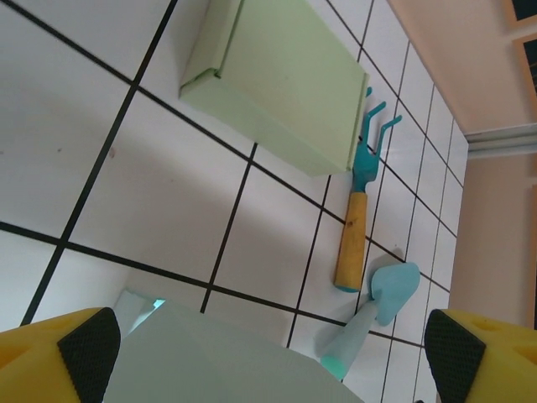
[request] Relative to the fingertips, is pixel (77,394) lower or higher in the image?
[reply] Lower
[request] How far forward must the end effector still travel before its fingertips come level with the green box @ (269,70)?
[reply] Roughly 169 millimeters
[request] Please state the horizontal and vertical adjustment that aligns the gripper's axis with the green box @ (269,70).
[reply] Left 1 millimeter, up 53 millimeters
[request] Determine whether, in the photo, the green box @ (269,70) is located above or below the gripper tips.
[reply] Above
